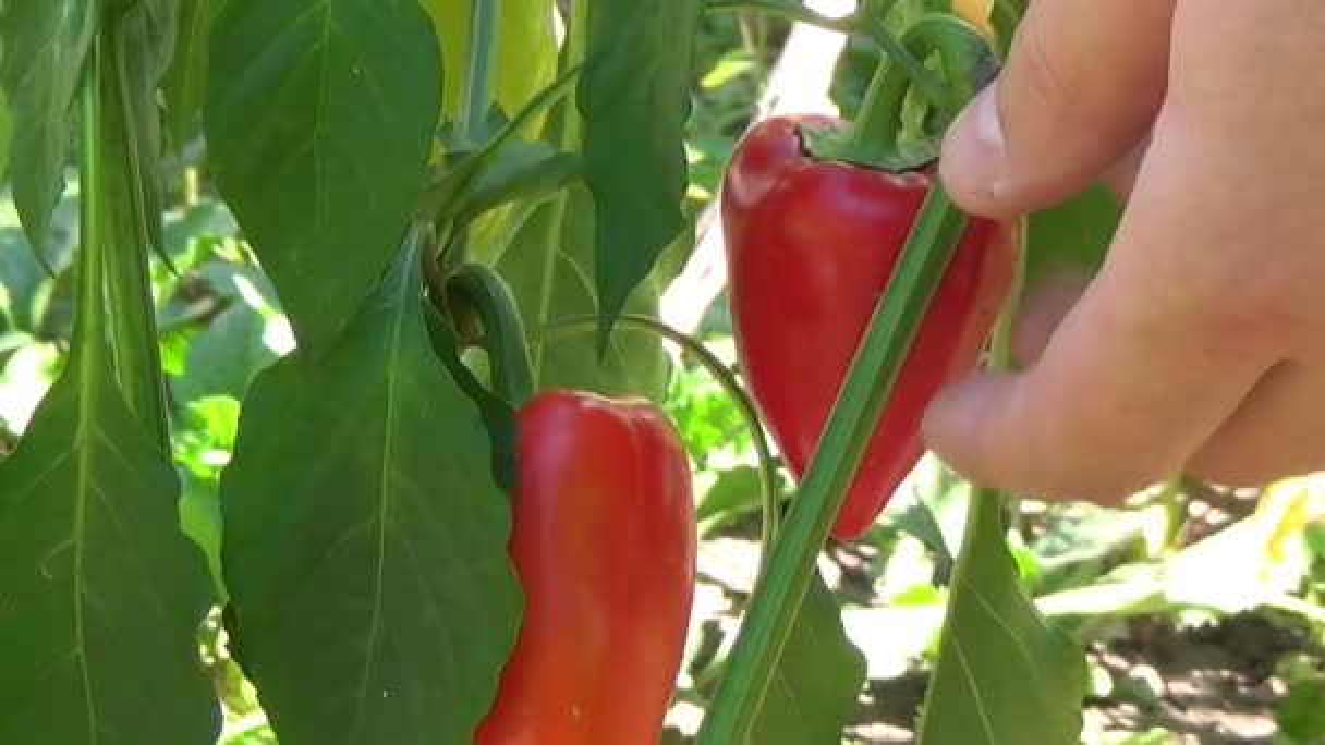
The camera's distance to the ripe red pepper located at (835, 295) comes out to 62.6 centimeters.
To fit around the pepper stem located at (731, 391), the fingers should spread 0.4 centimeters.
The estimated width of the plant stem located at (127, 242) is 0.8 centimeters.
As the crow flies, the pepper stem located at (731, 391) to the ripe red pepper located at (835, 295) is 5.3 centimeters.
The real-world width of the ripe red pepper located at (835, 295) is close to 5.9 centimeters.
